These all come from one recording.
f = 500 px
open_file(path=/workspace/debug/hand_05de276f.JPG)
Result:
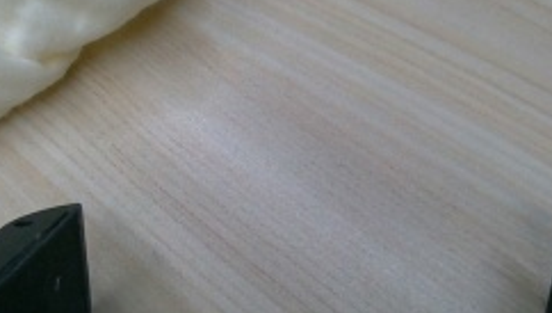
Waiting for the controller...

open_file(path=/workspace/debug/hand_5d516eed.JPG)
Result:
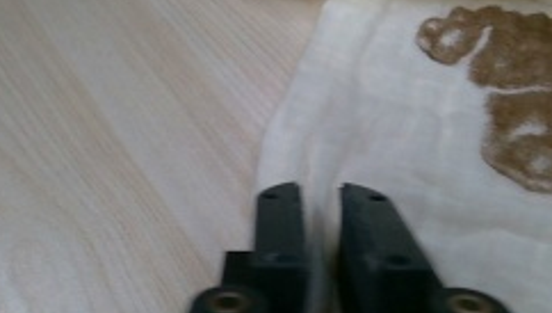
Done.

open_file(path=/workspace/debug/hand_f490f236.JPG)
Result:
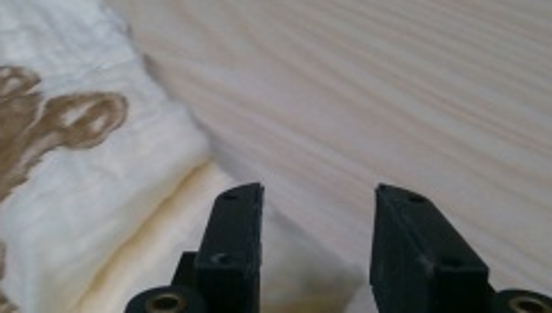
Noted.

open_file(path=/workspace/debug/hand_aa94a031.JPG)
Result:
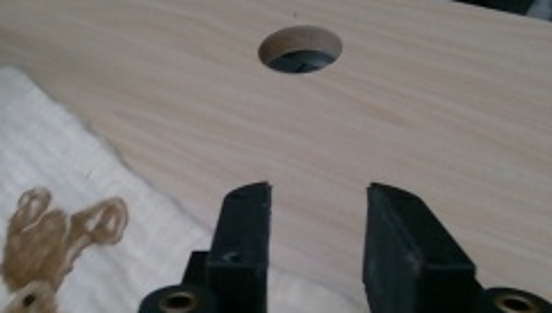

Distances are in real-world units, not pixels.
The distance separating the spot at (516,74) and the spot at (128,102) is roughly 20.8 centimeters.
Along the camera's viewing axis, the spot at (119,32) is 33.0 centimeters out.
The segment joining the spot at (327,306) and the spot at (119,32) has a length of 23.6 centimeters.
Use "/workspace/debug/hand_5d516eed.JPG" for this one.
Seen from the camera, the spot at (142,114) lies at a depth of 14.0 centimeters.
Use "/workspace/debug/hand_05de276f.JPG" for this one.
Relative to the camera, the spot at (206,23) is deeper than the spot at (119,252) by 3.3 centimeters.
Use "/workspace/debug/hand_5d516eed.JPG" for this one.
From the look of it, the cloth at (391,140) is 10.9 centimeters from the camera.
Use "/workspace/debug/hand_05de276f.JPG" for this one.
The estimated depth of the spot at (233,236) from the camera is 10.5 centimeters.
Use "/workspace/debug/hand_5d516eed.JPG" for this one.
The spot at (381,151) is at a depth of 10.8 centimeters.
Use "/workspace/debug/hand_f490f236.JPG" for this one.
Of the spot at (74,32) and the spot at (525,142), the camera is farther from the spot at (74,32).
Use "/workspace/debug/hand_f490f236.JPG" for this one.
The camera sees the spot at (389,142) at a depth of 17.5 centimeters.
